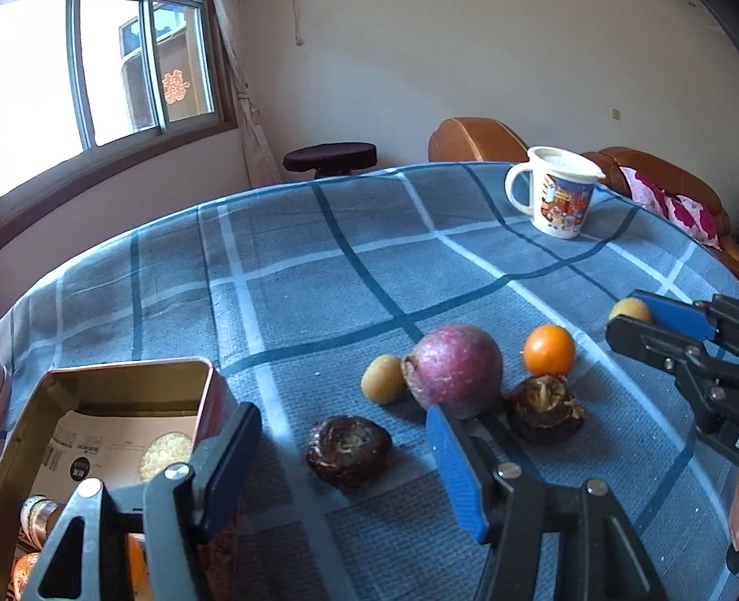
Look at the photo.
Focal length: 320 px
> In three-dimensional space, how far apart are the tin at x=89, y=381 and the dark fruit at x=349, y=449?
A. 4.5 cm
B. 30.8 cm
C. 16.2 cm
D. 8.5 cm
C.
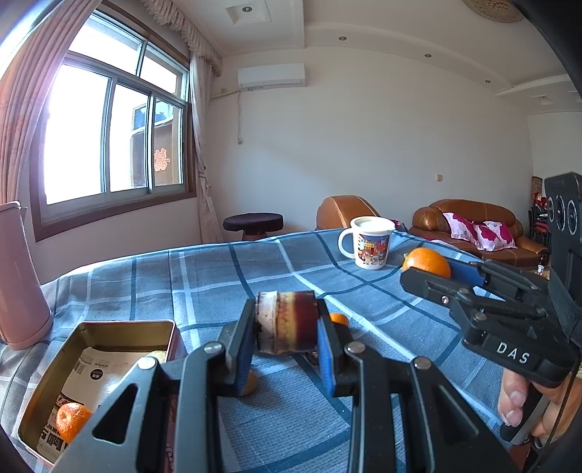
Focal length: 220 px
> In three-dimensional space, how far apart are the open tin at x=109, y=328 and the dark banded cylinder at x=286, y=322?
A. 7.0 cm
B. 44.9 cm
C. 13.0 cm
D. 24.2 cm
D.
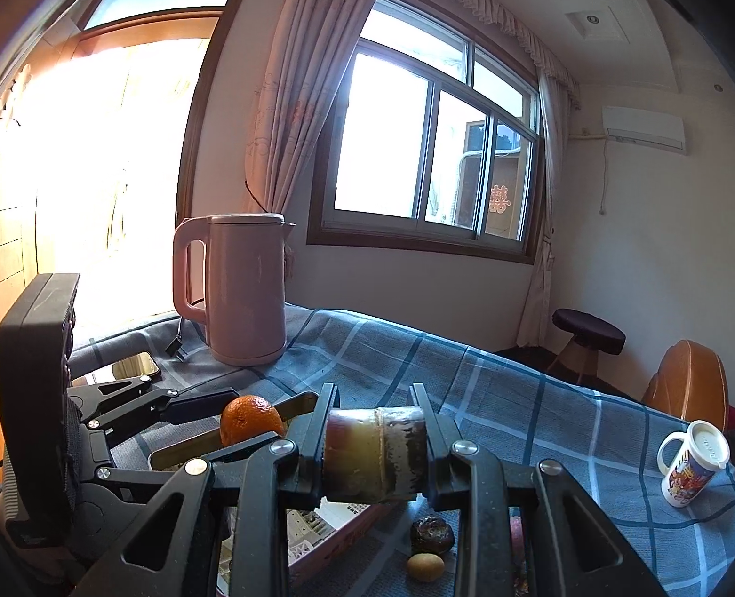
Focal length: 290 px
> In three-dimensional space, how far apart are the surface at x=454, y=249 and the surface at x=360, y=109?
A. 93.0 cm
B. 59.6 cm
A.
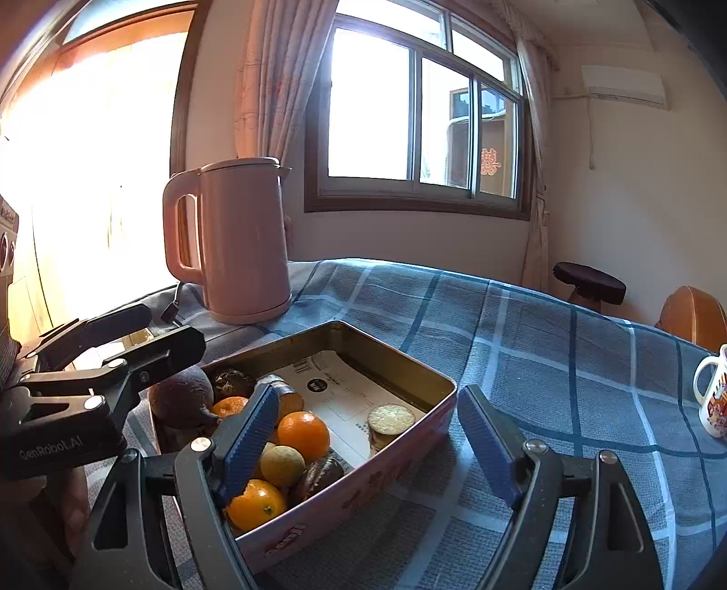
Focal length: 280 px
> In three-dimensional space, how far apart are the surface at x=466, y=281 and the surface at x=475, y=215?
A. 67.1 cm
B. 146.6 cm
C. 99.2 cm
B.
